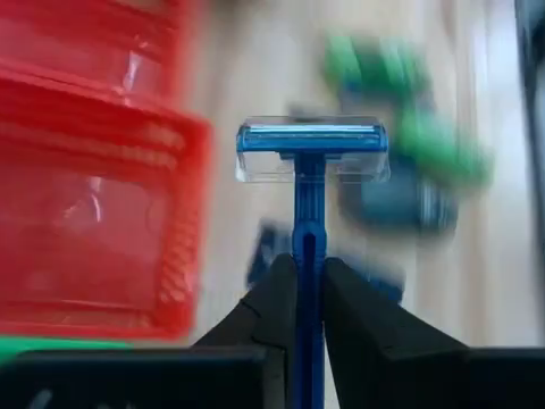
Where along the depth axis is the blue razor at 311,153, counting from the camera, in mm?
98 mm.
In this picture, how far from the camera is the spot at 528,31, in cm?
44.3 cm.
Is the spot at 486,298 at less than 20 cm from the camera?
No.
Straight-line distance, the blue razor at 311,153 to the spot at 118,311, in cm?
15.8 cm.
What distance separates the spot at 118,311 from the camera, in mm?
201 mm.
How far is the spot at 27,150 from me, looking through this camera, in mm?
210 mm.
